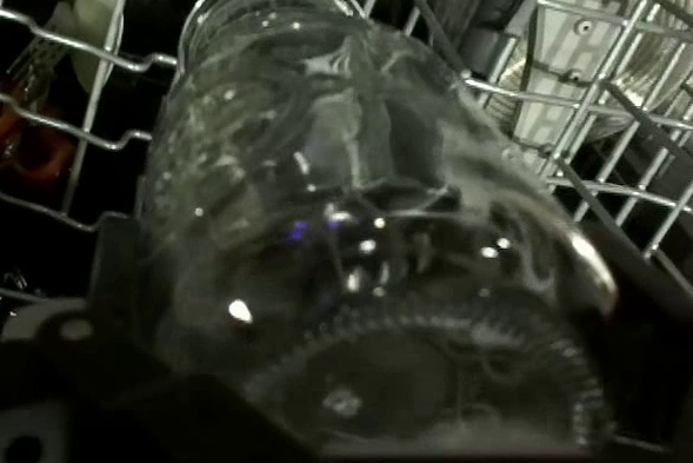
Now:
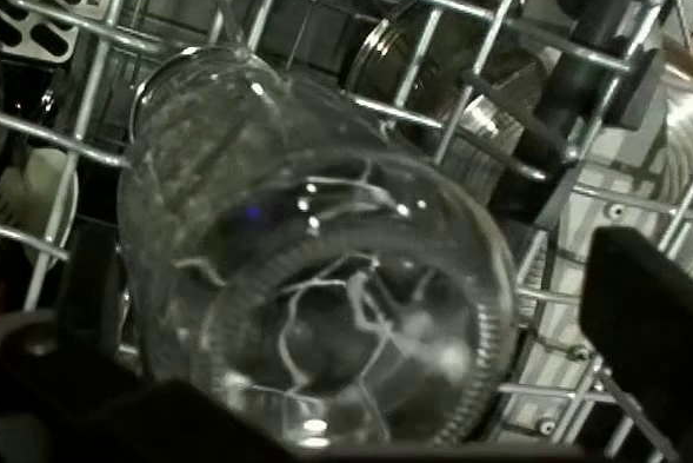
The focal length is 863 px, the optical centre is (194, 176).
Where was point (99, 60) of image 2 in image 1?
out of view
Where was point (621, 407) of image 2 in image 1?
[579, 192]
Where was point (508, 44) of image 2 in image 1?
out of view
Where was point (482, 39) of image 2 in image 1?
out of view
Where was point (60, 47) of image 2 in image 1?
out of view
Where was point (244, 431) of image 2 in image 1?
on the gripper
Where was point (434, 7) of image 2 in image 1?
out of view
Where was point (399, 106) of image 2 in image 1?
out of view
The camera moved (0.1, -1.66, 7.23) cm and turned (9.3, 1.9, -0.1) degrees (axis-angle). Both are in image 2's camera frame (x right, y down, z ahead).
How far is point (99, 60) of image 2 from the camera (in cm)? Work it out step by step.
Same point in image 1: out of view, so can't triangulate
Depth by eye ≈ 28.6 cm
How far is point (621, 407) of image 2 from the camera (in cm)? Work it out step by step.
Same point in image 1: (579, 192)
Lens distortion: small
With the camera's turn undone = (579, 192) rotated by (-9.3, -1.9, 0.1) degrees = (551, 333)
Disparity in y = 333 − 407 = -74 px
Pixels from centre = 333 − 176 = 157 px
Depth = (focal length × move down − pixels from centre × move ahead) / disparity = (863 × (-1.66) − 157 × 7.23) / (-74) = (-1432.58 − 1135.11) / (-74) = -2567.69 / (-74) = 34.7 cm
